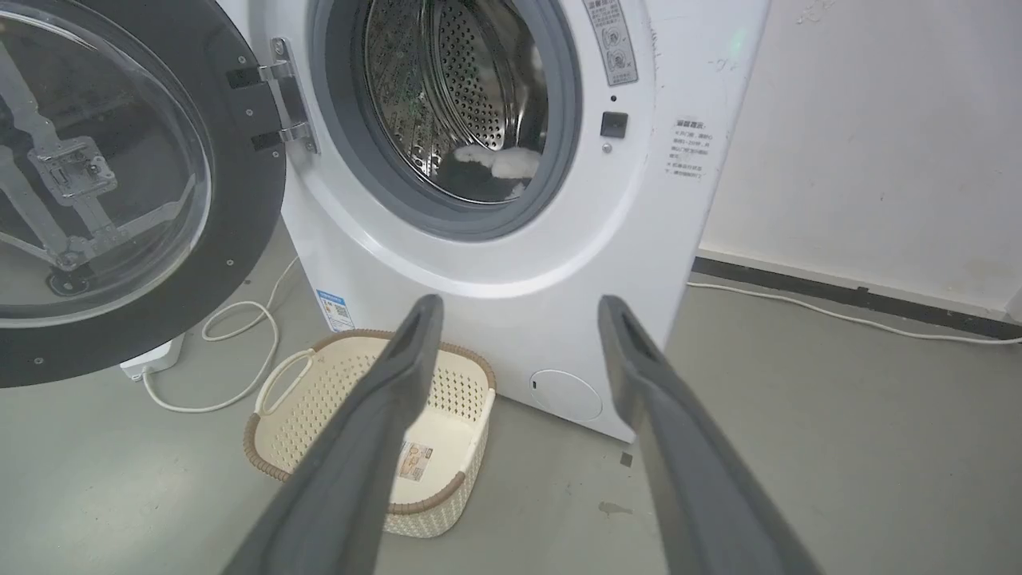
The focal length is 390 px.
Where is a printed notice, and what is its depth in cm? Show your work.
Location: (690, 136)
Opposite edges: (682, 177), (696, 119)
Apparent size = √((696 - 682)² + (177 - 119)²) = 60 px
True size ≈ 4.7 cm
Depth = focal length × true size / apparent size = 390 × 4.7 / 60 = 30.6 cm
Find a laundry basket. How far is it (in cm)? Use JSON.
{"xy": [445, 436], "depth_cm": 63.4}
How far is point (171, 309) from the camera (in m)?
0.467
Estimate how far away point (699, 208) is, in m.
0.349
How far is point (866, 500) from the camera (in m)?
0.535
